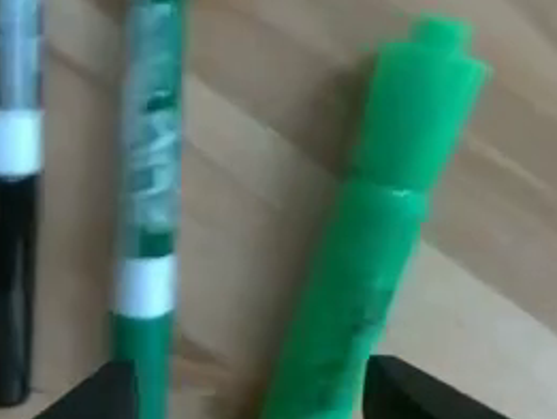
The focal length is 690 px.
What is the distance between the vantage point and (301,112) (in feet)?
0.46

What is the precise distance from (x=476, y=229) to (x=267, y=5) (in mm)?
64

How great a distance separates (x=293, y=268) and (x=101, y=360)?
45 millimetres

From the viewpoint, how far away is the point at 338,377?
131 millimetres

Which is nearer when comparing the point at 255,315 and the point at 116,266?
the point at 116,266

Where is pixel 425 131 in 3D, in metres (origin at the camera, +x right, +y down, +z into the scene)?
(0.024, -0.013, 0.122)

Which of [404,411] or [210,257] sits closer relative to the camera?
[404,411]

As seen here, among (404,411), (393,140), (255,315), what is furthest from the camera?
(255,315)

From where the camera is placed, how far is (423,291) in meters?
0.15

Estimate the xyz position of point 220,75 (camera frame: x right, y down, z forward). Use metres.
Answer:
(-0.011, -0.025, 0.134)

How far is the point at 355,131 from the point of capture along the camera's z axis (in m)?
0.14

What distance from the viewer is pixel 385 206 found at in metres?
0.12

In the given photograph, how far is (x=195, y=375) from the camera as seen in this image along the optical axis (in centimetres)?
14.7

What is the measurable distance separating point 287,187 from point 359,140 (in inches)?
0.77

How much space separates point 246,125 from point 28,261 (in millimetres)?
49

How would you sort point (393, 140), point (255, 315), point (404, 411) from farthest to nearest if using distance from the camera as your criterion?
point (255, 315)
point (393, 140)
point (404, 411)

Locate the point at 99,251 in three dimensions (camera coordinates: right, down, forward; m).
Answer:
(-0.036, 0.008, 0.136)

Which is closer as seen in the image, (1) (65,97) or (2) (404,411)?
(2) (404,411)

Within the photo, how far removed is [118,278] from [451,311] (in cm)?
7.4

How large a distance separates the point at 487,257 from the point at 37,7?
103 millimetres

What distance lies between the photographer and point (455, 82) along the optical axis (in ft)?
0.40

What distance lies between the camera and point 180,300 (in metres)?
0.14

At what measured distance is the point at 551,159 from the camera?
15.2 cm
